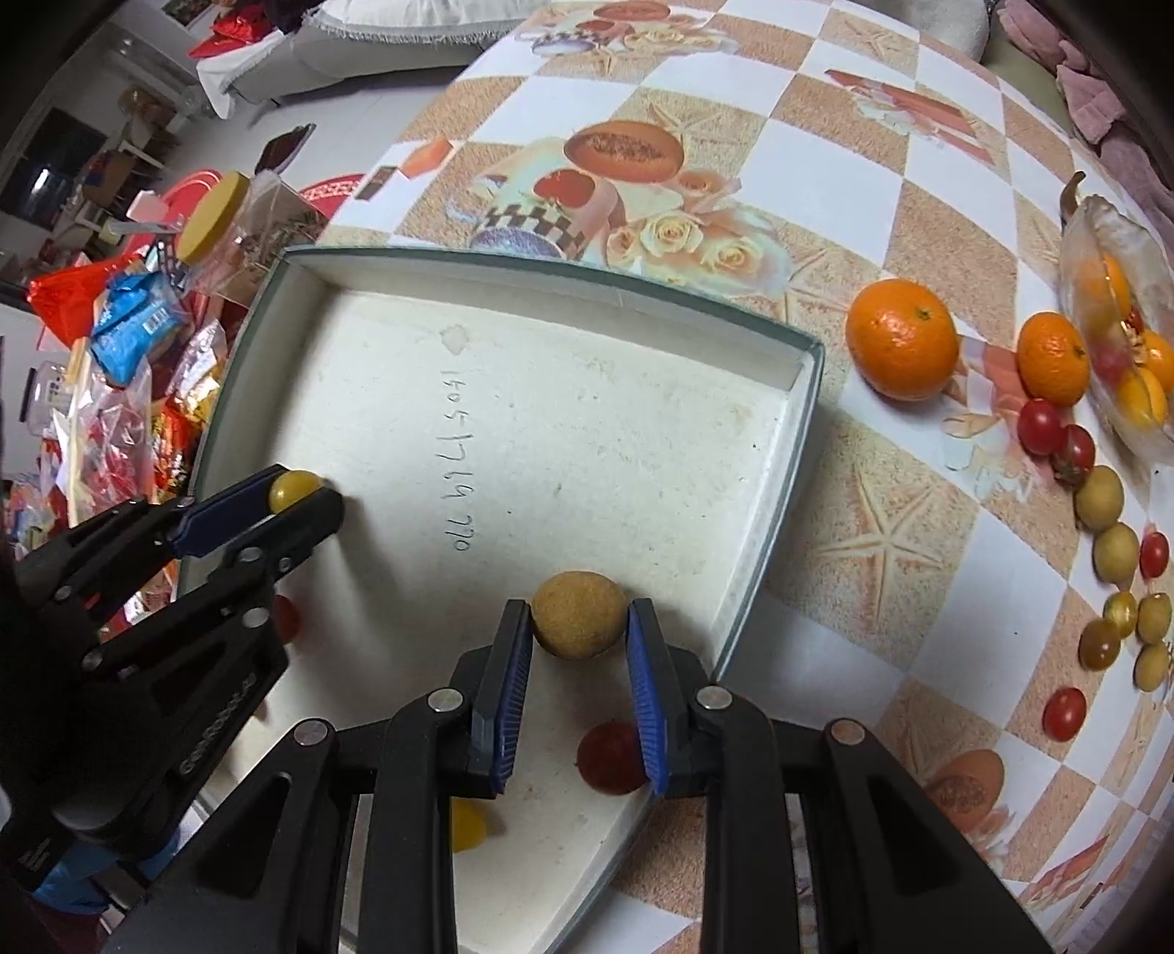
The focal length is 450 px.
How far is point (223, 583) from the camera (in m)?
0.096
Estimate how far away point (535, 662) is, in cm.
13.6
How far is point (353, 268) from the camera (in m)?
0.148
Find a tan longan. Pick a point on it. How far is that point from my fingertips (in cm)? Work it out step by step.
Where the fingertips would meet: at (579, 625), depth ~ 12.9 cm
Tan longan: at (579, 612), depth ~ 11.2 cm
Ahead = object depth - fingertip depth = 11.2 - 12.9 = -1.7 cm
Right of the fingertips ~ 0.0 cm
Down from the fingertips ~ -0.8 cm
Straight-line distance = sqrt(ahead**2 + right**2 + down**2) = sqrt((-1.7)**2 + 0.0**2 + (-0.8)**2) = 1.9 cm
